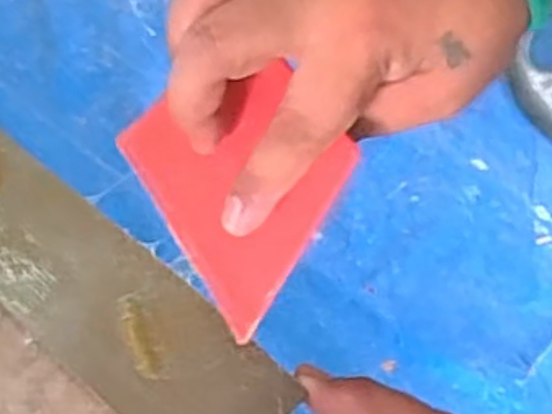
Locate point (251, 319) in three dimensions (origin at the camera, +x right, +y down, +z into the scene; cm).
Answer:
(-0.9, 4.1, 33.4)

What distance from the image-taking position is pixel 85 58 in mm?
1565

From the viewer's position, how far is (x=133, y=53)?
1579mm

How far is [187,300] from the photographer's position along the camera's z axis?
1.206 feet

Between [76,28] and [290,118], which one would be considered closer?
[290,118]

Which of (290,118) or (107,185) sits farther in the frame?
(107,185)

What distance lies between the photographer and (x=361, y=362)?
3.974 feet

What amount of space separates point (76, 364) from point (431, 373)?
908 millimetres

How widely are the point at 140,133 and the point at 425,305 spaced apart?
0.934 meters

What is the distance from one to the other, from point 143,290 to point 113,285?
13 mm

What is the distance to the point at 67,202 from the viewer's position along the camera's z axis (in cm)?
40.1

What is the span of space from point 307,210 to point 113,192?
1.130 metres

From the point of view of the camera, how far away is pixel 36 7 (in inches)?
64.29

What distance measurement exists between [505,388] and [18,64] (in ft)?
3.085

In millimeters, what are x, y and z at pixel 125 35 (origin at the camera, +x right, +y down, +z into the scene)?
(-266, -303, 1609)

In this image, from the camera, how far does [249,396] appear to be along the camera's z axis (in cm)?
34.8

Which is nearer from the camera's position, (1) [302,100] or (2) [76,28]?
(1) [302,100]

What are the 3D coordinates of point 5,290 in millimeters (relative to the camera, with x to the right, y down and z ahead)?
(-111, 34, 369)

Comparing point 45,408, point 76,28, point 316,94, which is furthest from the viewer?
point 76,28

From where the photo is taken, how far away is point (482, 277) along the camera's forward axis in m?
1.314

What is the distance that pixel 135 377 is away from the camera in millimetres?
347

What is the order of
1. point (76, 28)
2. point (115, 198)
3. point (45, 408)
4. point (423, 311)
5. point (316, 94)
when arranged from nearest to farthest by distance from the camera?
point (316, 94) → point (45, 408) → point (423, 311) → point (115, 198) → point (76, 28)

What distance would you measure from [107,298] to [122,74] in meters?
1.221
